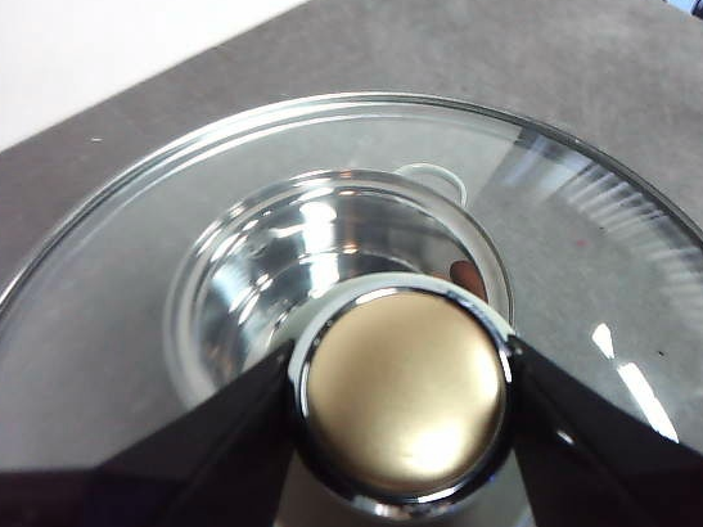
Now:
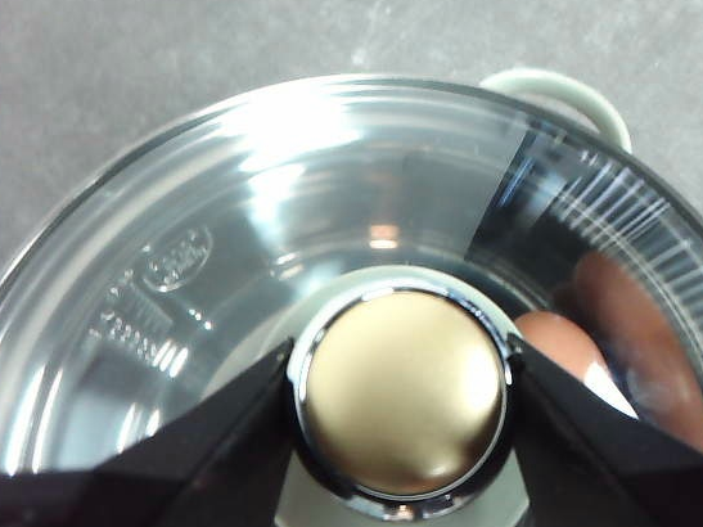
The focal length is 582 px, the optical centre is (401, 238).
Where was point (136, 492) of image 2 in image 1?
on the gripper
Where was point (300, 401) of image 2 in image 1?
moved
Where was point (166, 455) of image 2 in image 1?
on the gripper
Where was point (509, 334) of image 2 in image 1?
on the gripper
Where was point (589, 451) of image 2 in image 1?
on the gripper
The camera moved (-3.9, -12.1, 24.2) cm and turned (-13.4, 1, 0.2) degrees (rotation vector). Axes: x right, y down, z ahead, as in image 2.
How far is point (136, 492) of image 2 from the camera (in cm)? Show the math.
Match in image 1: it moves with the camera, so can't triangulate
Depth by eye: about 6.3 cm
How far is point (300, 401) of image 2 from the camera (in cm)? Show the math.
Match in image 1: it moved, so can't triangulate
Depth by eye: about 10.5 cm
